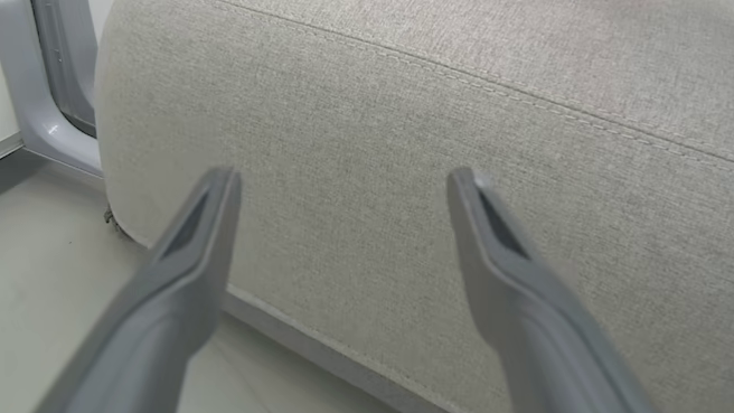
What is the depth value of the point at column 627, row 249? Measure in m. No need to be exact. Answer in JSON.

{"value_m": 0.26}

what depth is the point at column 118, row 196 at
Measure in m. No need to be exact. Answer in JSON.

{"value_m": 0.45}

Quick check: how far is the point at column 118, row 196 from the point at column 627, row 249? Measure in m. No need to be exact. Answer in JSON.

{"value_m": 0.38}

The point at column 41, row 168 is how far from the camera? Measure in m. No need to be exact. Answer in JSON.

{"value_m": 0.70}

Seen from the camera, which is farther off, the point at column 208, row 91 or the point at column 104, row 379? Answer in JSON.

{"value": "point at column 208, row 91"}

